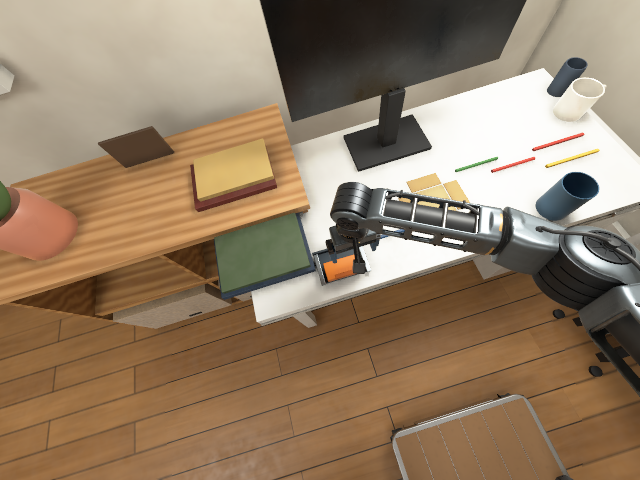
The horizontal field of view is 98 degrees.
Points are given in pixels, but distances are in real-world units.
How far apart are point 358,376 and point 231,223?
3.186ft

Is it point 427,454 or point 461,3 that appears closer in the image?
point 461,3

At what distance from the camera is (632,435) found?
1142 mm

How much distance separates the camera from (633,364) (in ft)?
4.058

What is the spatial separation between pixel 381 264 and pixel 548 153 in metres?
0.654

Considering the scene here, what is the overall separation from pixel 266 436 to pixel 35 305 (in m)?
1.047

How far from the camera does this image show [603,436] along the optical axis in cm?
115.1

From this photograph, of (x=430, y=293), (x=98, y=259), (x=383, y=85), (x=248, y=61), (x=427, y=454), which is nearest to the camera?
(x=383, y=85)

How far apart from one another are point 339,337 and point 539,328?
95.5 cm

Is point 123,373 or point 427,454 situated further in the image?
point 123,373

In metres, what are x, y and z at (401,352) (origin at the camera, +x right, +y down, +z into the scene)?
(0.396, 0.547, 1.361)

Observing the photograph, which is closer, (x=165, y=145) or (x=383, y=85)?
(x=383, y=85)

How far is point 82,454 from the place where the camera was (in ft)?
4.402

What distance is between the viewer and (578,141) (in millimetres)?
894

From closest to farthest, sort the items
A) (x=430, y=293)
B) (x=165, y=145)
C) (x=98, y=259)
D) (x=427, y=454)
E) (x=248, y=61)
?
(x=98, y=259), (x=165, y=145), (x=427, y=454), (x=248, y=61), (x=430, y=293)

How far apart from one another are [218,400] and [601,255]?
1529 mm

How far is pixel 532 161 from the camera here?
2.901 ft

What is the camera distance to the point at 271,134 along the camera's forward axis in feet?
3.200

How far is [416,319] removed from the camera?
55.66 inches

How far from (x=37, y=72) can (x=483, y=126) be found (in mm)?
1614

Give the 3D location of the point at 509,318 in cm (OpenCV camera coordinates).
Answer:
(92.6, 38.3, 136.7)

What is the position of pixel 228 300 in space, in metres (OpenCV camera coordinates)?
(-0.474, 0.313, 1.449)

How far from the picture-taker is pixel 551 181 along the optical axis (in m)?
0.849
